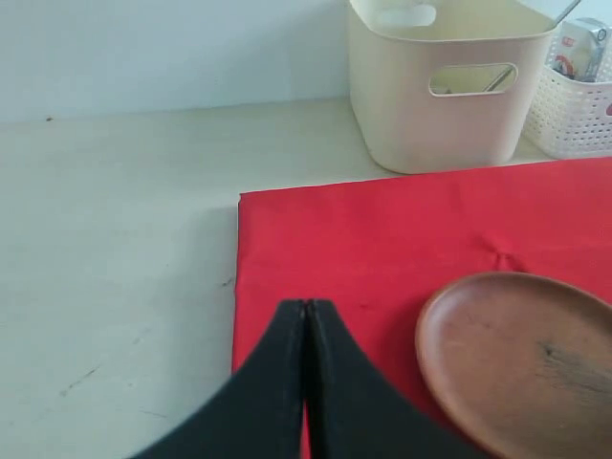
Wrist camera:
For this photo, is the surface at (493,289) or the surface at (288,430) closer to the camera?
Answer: the surface at (288,430)
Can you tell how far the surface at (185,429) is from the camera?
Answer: approximately 6.4cm
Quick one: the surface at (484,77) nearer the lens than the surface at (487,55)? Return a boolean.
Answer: false
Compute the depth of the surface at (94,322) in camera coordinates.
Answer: approximately 33.3cm
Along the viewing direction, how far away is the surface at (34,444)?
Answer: approximately 26.2cm
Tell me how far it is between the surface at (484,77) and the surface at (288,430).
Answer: approximately 52.1cm
